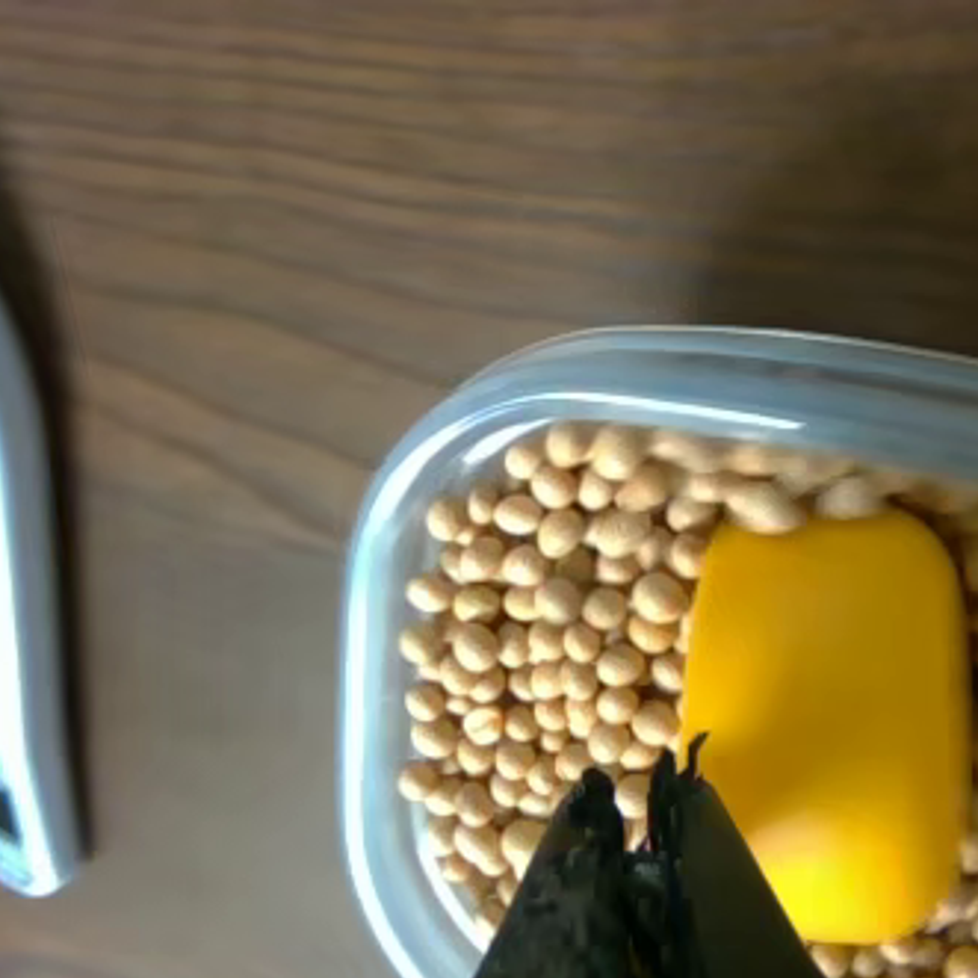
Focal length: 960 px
I need the width of the scoop. Answer in mm. Leave out the unit.
=> 37
How long is the scoop please, in mm? Leave out the unit.
=> 54
Camera-to-scoop range, in mm? Leave out the unit.
=> 121
